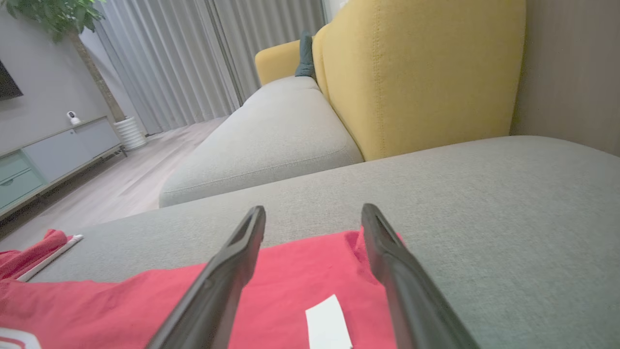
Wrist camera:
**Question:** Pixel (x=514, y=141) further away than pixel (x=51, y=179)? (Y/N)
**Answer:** N

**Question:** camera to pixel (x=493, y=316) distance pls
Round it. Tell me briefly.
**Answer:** Roughly 6 inches.

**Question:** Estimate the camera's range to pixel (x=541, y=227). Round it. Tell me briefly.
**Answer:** 8 inches from the camera.

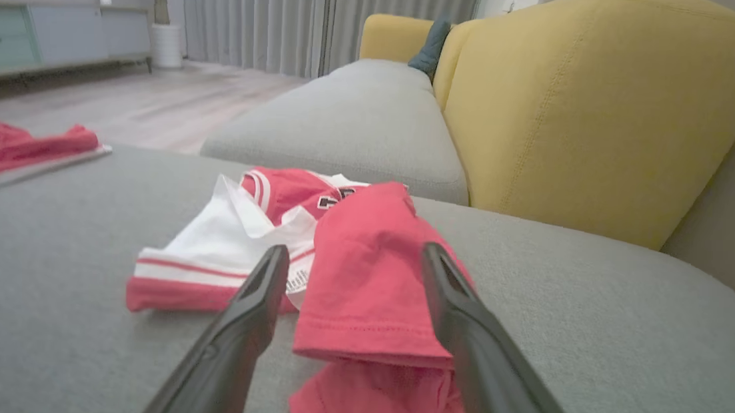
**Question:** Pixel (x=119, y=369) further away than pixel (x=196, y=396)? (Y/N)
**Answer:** Y

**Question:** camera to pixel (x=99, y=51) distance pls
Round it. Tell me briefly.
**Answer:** Roughly 87 inches.

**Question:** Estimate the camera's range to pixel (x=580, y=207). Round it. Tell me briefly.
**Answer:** 21 inches from the camera.

